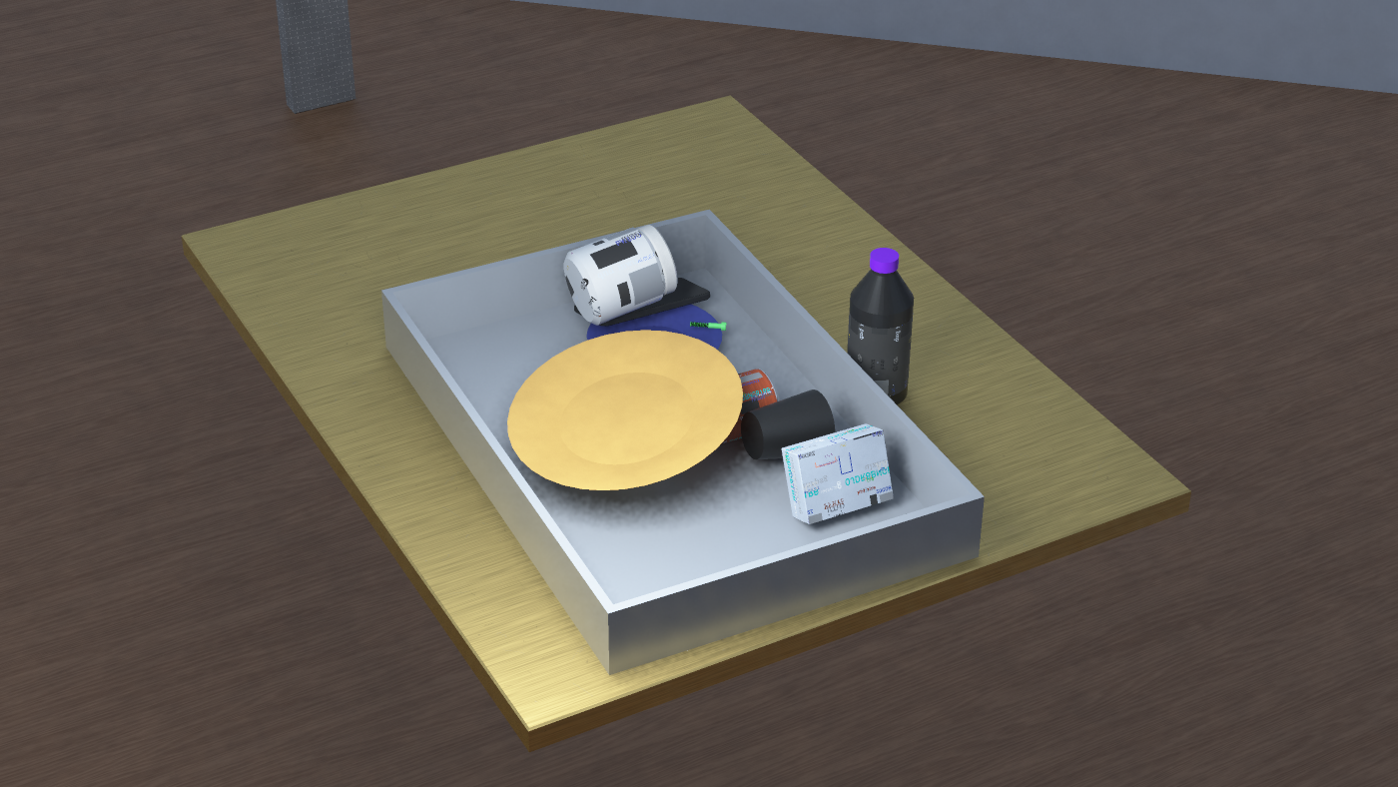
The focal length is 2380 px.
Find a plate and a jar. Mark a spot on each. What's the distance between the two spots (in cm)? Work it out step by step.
Plate: pixel (625, 409), depth ≈ 243.2 cm
Jar: pixel (620, 274), depth ≈ 254.9 cm
Offset across the image ≈ 14.5 cm
Depth offset = 254.9 - 243.2 = 11.7 cm
Straight-line distance = sqrt(offset across the image^2 + depth offset^2) = sqrt(14.5^2 + 11.7^2) = 18.6 cm
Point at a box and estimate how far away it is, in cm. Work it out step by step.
Pixel: (837, 473)
Opposite edges: (788, 488), (886, 459)
Size in the image = sqrt((886 - 788)^2 + (488 - 459)^2) = 102 px
Actual size ≈ 10.5 cm
Distance = focal length * actual size / size in the image = 2380 * 10.5 / 102 = 245.0 cm
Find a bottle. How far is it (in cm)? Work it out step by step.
Pixel: (882, 325)
Opposite edges: (876, 382), (885, 248)
Size in the image = sqrt((885 - 876)^2 + (382 - 248)^2) = 134 px
Actual size ≈ 14.8 cm
Distance = focal length * actual size / size in the image = 2380 * 14.8 / 134 = 262.9 cm
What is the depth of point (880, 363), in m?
2.515
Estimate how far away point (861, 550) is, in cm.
226.4
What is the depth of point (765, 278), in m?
2.622
